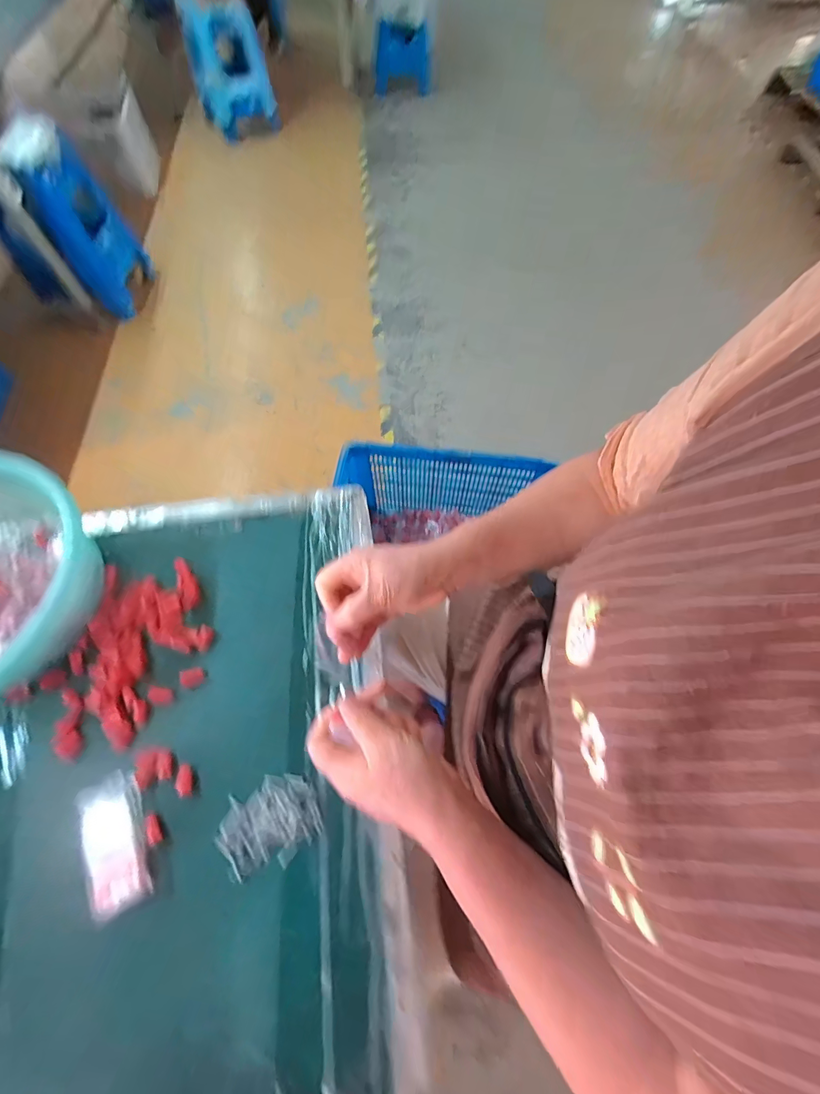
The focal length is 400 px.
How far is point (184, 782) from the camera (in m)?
0.404
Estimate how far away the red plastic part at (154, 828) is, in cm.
38.8
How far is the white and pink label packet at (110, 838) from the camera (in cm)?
38.5
